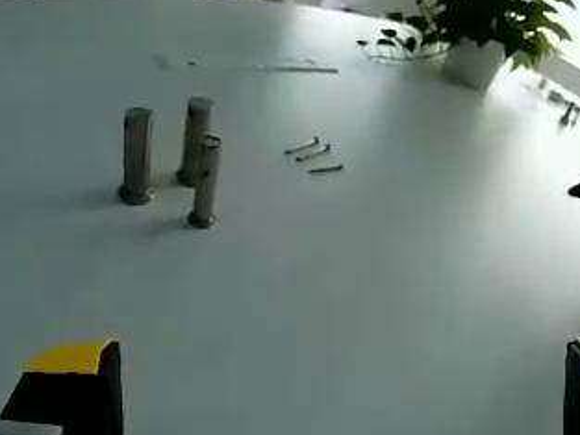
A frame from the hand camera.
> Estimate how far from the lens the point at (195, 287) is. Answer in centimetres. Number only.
22.2
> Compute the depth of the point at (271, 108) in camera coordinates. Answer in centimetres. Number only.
43.9
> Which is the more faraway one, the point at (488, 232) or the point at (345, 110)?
point at (345, 110)
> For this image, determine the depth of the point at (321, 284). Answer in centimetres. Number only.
24.8
